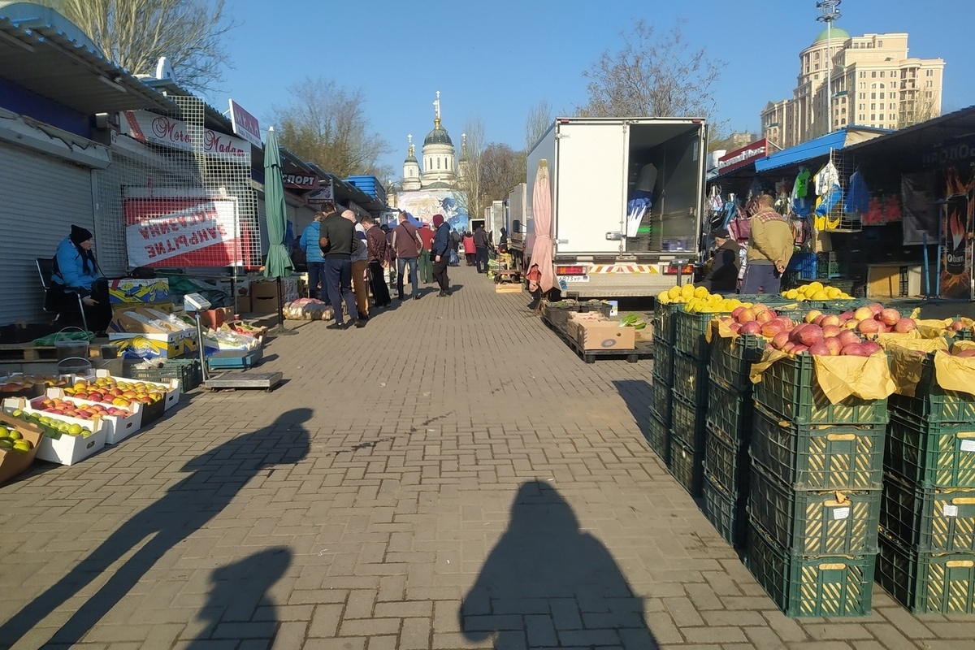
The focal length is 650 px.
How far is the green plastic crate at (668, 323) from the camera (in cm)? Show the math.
Edges: (679, 303), (669, 344)
Real size ~ 32.6 cm
Size in the image = sqrt((679 - 669)**2 + (344 - 303)**2) = 42 px
Distance = focal length * real size / size in the image = 650 * 32.6 / 42 = 504.5 cm
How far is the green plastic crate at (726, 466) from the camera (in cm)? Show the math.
Edges: (706, 427), (744, 495)
Real size ~ 44.1 cm
Size in the image = sqrt((744 - 706)**2 + (495 - 427)**2) = 78 px
Distance = focal length * real size / size in the image = 650 * 44.1 / 78 = 367.5 cm
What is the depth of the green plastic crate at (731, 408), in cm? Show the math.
Edges: (710, 378), (745, 444)
Real size ~ 41.4 cm
Size in the image = sqrt((745 - 710)**2 + (444 - 378)**2) = 75 px
Distance = focal length * real size / size in the image = 650 * 41.4 / 75 = 358.8 cm
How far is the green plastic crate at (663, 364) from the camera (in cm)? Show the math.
Edges: (655, 338), (672, 386)
Real size ~ 39.0 cm
Size in the image = sqrt((672 - 655)**2 + (386 - 338)**2) = 51 px
Distance = focal length * real size / size in the image = 650 * 39.0 / 51 = 497.1 cm
